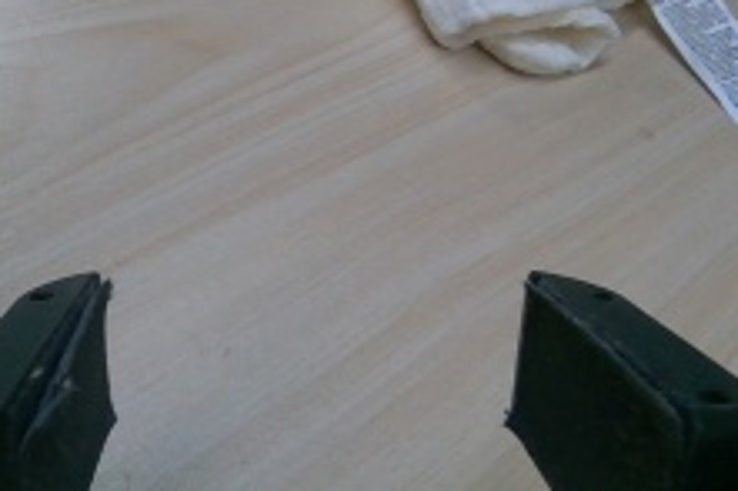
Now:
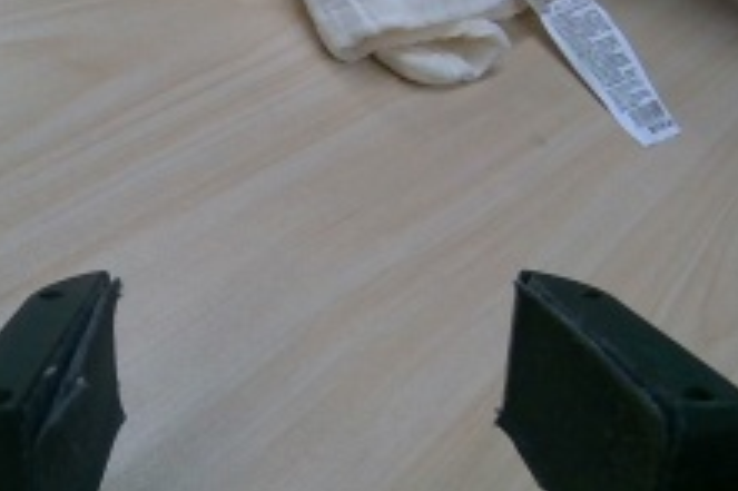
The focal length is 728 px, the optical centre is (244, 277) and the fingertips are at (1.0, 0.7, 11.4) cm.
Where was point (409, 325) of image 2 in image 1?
[507, 313]
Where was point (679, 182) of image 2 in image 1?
out of view
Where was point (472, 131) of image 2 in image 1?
[578, 123]
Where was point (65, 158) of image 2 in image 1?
[176, 135]
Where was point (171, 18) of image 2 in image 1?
[280, 2]
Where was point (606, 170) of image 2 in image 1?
[717, 166]
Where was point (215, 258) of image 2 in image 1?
[317, 238]
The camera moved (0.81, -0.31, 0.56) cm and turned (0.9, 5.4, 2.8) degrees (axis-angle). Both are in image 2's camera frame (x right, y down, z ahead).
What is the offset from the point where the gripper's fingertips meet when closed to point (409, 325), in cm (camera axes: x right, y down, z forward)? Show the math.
In image 1: (507, 313)
Lens distortion: small
Corrected for the turn = (507, 313) rotated by (-0.9, -5.4, -2.8) degrees = (434, 312)
Disparity in x = 434 - 409 = 25 px
Pixels from centre = 434 - 244 = 190 px
Depth = (focal length * move right - pixels from centre * move ahead) / disparity = (728 * 0.81 - 190 * 0.56) / 25 = (589.68 - 106.4) / 25 = 483.28 / 25 = 19.3 cm
Right of the camera = (x - centre x) * depth / focal length = (409 - 244) * 19.3 / 728 = 4.4 cm
Down from the camera = (y - centre y) * depth / focal length = (325 - 277) * 19.3 / 728 = 1.3 cm
Offset = (right, down, depth) - fingertips = (4.4, 1.3, 19.3) - (1.0, 0.7, 11.4) = (3.4, 0.6, 7.9) cm
Would the fingertips close on that exact spot? no
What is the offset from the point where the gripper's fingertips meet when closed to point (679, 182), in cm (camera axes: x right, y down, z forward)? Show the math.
In image 1: out of view, so can't triangulate
Estimated depth ≈ 26.1 cm
Right of the camera ≈ 15.8 cm
Down from the camera ≈ -3.5 cm
Offset = (right, down, depth) - fingertips = (15.8, -3.5, 26.1) - (1.0, 0.7, 11.4) = (14.8, -4.2, 14.7) cm
Would the fingertips close on that exact spot? no
